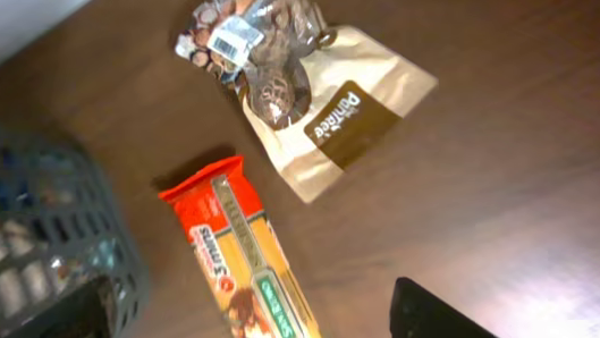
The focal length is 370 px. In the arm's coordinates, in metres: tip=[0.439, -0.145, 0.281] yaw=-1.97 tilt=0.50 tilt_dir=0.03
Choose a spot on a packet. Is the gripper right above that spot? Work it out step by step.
Packet: at (213, 200)
Spot straight below the gripper: (317, 199)
Gap right in the picture ~ -0.100 m
Gap up in the picture ~ -0.001 m
Picture right, in the arm's axes = (cos(yaw), sin(yaw)) = (cos(-1.97), sin(-1.97)) = (-0.389, -0.921)
Picture up, in the arm's axes = (-sin(yaw), cos(yaw)) = (0.921, -0.389)
Move = gap right * picture right + gap up * picture up = -0.100 * (-0.389, -0.921) + (-0.001) * (0.921, -0.389) = (0.038, 0.092) m
Target = tip + move = (0.439, -0.145) + (0.038, 0.092) = (0.477, -0.053) m
Length of the move = sqrt(0.038**2 + 0.092**2) = 0.100 m
Lined up (within 0.02 m)? 0.100 >= 0.02, so no
